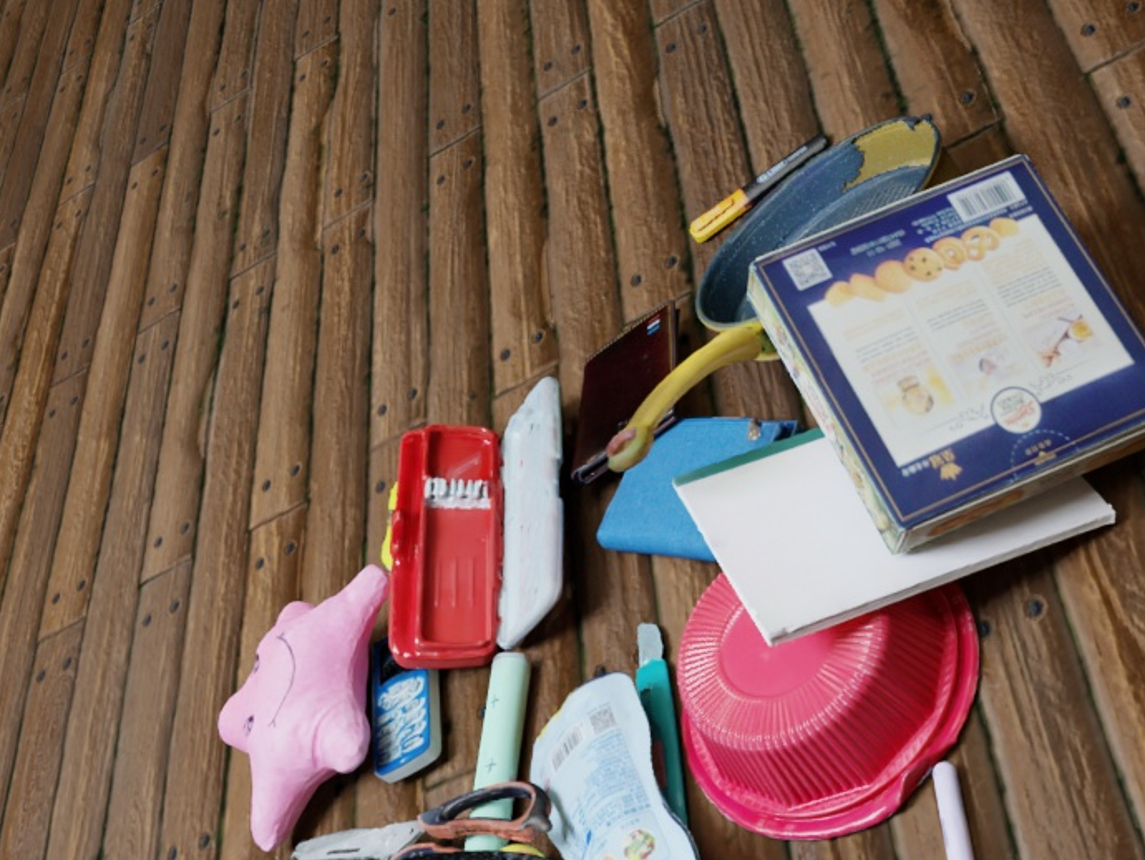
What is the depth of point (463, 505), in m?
1.034
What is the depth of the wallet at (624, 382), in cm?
107.3
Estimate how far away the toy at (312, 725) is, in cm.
106.4
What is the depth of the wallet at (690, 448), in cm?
99.6
